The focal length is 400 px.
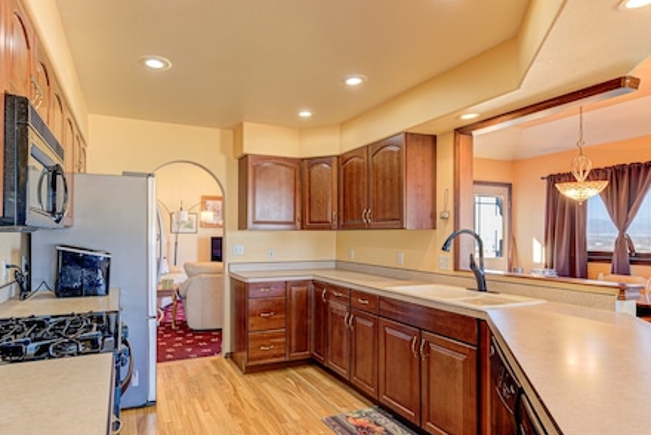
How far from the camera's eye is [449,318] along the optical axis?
2.32 m

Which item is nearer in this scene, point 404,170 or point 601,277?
point 404,170

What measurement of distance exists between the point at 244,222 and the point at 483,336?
2.41m

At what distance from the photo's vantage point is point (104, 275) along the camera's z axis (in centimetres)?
246

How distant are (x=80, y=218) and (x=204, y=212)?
17.1 feet

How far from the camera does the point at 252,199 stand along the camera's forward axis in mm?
3791

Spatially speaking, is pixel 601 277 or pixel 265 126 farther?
pixel 601 277

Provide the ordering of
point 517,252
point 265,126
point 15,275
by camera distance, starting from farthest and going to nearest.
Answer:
point 517,252 → point 265,126 → point 15,275

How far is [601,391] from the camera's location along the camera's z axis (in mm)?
1105

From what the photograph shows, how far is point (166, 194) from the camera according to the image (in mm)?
7466

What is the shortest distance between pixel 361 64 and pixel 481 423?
85.3 inches

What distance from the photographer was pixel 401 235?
3.58 meters

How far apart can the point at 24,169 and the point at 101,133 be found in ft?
9.13

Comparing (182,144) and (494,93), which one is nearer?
(494,93)

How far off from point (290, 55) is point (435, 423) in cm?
236

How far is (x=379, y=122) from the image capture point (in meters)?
3.44

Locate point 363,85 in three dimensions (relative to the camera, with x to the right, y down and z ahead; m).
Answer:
(0.25, -0.95, 2.96)

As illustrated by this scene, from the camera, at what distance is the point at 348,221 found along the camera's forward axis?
3.78 metres

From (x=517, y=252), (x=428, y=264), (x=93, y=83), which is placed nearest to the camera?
(x=93, y=83)

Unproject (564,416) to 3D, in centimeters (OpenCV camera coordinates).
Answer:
(54, 46, 96)

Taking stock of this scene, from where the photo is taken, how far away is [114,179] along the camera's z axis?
2702mm

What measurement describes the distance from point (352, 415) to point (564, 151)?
4.97 m

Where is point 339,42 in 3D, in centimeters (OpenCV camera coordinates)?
(6, -98, 229)
